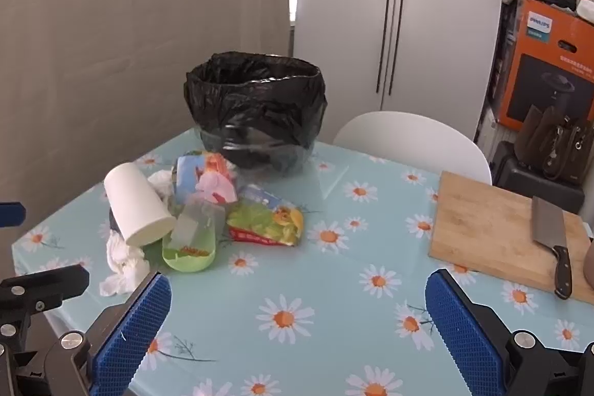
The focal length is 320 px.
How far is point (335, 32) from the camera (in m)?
1.434
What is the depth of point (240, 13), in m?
1.096
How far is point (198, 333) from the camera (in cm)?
31.3
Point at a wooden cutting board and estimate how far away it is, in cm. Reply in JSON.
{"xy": [481, 229], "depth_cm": 44.9}
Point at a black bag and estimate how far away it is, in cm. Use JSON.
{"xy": [256, 109], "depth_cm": 45.8}
